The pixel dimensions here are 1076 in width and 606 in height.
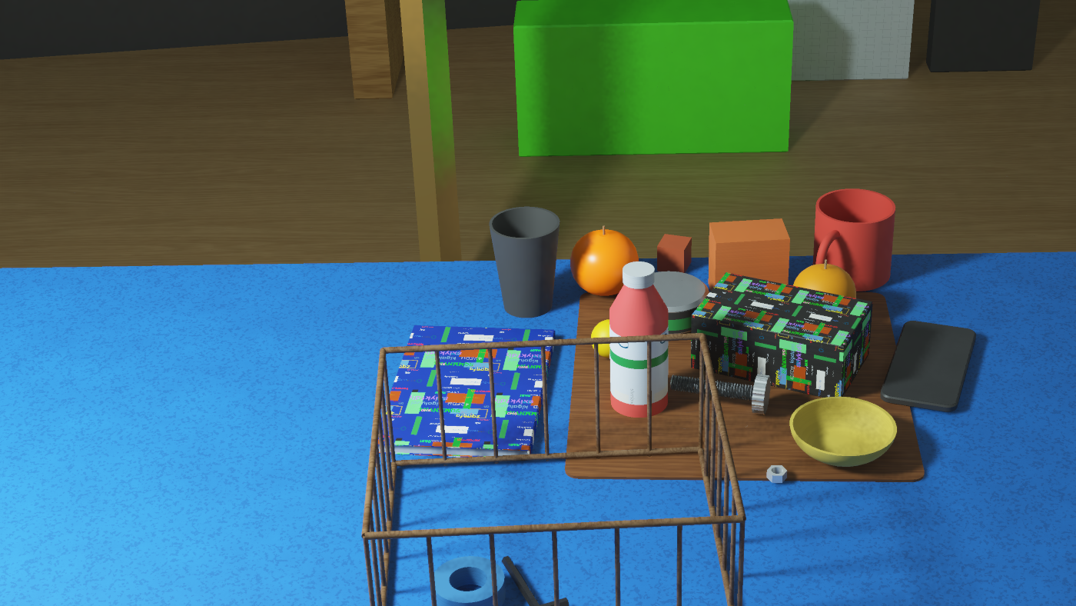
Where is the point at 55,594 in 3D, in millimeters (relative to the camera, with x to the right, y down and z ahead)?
(-413, 250, 1446)

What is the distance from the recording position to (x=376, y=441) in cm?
139.4

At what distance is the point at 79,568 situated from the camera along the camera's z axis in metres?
1.476

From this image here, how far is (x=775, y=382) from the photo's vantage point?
168.1 centimetres

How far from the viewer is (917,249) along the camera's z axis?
11.382 feet

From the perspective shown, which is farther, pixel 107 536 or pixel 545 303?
pixel 545 303

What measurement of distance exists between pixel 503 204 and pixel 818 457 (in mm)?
2222

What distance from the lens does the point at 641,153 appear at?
3.907m

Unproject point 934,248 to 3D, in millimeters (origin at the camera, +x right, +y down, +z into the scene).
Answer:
(814, -111, 3470)

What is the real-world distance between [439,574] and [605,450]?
0.819 feet

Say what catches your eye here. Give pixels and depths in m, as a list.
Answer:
- nut (776, 474): 1.542 m
- box (783, 334): 1.649 m

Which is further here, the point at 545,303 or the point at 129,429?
the point at 545,303

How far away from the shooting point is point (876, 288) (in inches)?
72.91

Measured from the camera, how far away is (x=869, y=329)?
67.29 inches

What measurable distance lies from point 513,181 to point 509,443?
7.392 feet

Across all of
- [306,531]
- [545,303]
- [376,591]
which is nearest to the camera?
[376,591]

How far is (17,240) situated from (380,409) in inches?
95.70

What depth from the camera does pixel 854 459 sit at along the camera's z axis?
5.023ft
